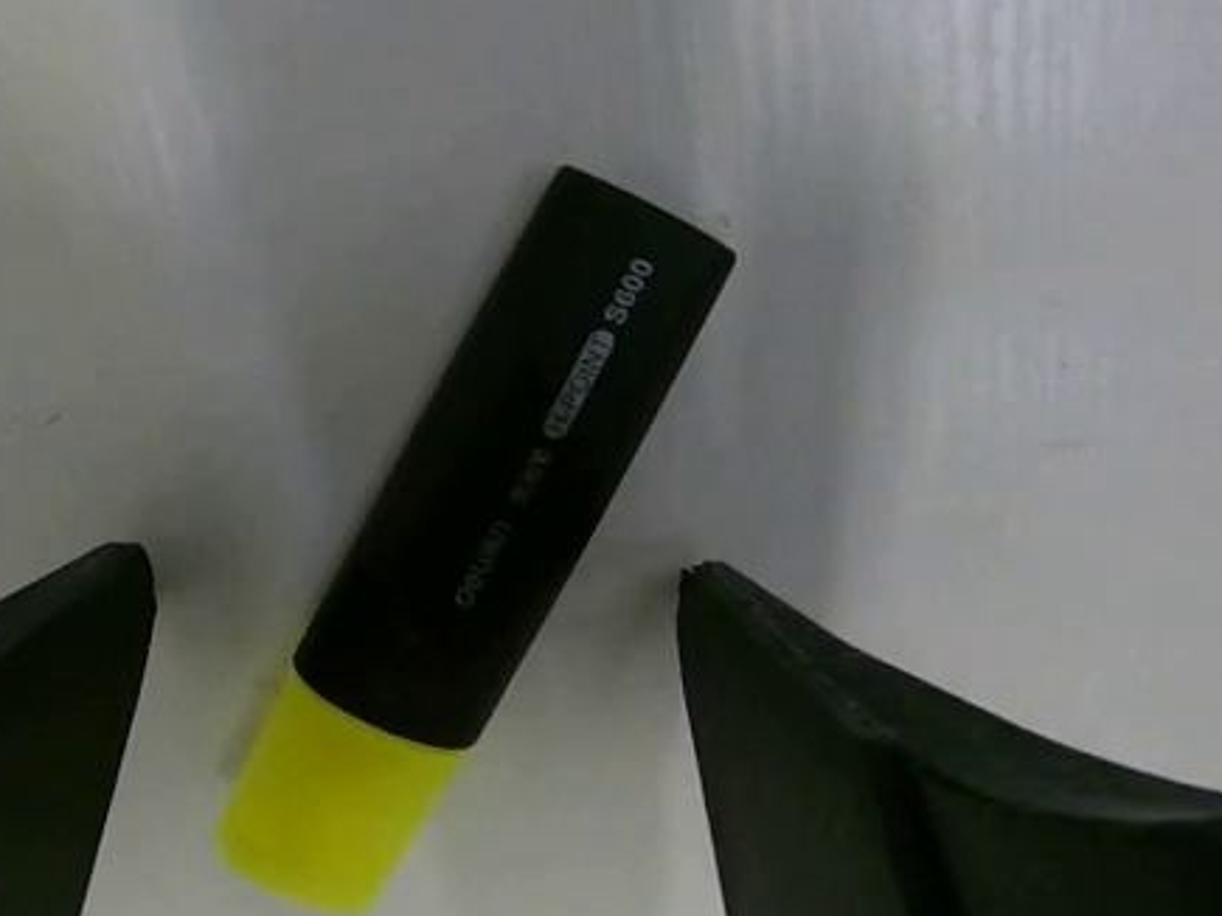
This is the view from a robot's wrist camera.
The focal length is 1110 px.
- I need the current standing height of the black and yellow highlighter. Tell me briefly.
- It stands 0.016 metres high.
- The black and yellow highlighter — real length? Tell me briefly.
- Around 0.102 metres, longest side.
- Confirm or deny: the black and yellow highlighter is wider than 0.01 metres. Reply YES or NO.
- YES
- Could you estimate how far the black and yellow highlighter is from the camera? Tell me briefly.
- 0.130 metres or so.
